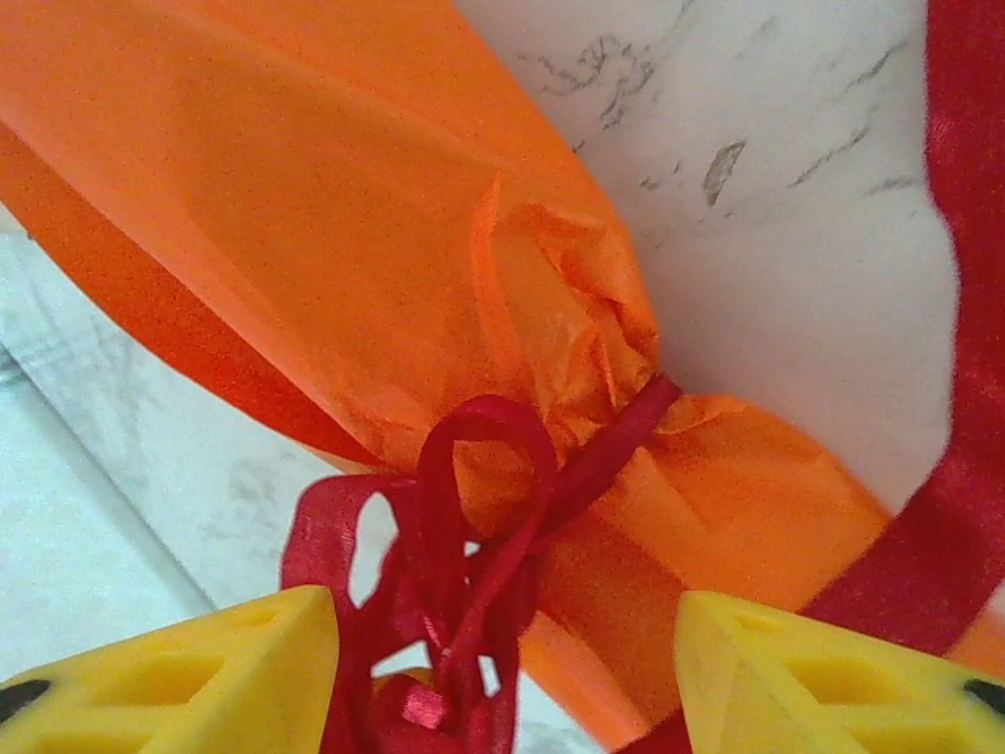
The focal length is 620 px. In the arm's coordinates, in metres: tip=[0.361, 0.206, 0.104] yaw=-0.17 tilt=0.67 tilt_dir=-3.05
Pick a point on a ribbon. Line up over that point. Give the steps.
Ribbon: pixel (456, 603)
Spot straight below the gripper: (650, 458)
Offset right in the image ~ -0.024 m
Offset up in the image ~ -0.028 m
Image right, in the arm's axes = (cos(yaw), sin(yaw)) = (cos(-0.17), sin(-0.17)) = (0.986, -0.169)
Image up, in the arm's axes = (-sin(yaw), cos(yaw)) = (0.169, 0.986)
Move = offset right * image right + offset up * image up = -0.024 * (0.986, -0.169) + (-0.028) * (0.169, 0.986) = (-0.028, -0.024) m
New position = tip + move = (0.361, 0.206) + (-0.028, -0.024) = (0.333, 0.182) m
Length of the move = sqrt((-0.028)**2 + (-0.024)**2) = 0.037 m
Lined up before moving (within 0.02 m)? 0.037 >= 0.02, so no
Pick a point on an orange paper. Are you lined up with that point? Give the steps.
Orange paper: pixel (311, 197)
Spot straight below the gripper: (650, 458)
Offset right in the image ~ -0.063 m
Offset up in the image ~ 0.047 m
Image right, in the arm's axes = (cos(yaw), sin(yaw)) = (cos(-0.17), sin(-0.17)) = (0.986, -0.169)
Image up, in the arm's axes = (-sin(yaw), cos(yaw)) = (0.169, 0.986)
Move = offset right * image right + offset up * image up = -0.063 * (0.986, -0.169) + 0.047 * (0.169, 0.986) = (-0.054, 0.057) m
New position = tip + move = (0.361, 0.206) + (-0.054, 0.057) = (0.307, 0.263) m
Length of the move = sqrt((-0.054)**2 + 0.057**2) = 0.079 m
Lined up (within 0.02 m)? 0.079 >= 0.02, so no
